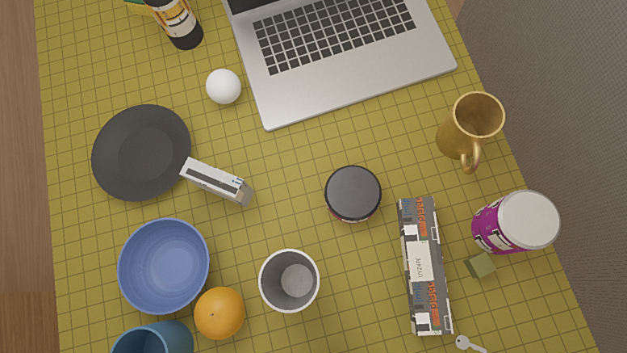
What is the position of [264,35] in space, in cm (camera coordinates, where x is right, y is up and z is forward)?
(-8.6, 24.5, 67.9)

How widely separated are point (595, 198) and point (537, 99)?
27.8 centimetres

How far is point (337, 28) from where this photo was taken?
67.4 cm

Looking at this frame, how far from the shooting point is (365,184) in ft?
1.89

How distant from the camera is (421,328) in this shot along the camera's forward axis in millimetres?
518

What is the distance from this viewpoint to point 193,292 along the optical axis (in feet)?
1.85

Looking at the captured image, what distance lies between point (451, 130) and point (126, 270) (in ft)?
1.66

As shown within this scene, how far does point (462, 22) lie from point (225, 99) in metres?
0.97

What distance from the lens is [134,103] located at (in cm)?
67.4

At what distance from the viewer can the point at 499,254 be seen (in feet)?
1.83

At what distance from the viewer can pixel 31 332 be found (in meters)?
1.27

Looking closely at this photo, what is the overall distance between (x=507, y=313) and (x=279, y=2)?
618mm

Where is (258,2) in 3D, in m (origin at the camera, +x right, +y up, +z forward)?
(-0.096, 0.304, 0.678)

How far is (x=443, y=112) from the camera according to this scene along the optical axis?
2.087ft

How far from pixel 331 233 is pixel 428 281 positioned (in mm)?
155

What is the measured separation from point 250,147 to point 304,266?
21.2cm

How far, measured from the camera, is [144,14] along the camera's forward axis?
71.6 cm

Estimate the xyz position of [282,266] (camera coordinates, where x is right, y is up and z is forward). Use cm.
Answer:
(-4.4, -13.0, 56.1)
